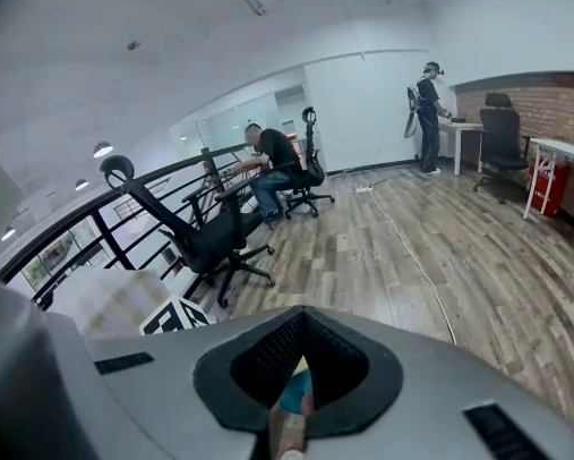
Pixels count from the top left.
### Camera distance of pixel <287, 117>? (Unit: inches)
200.3 in

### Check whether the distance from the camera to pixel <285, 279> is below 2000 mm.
yes

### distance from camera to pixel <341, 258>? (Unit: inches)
49.7 in

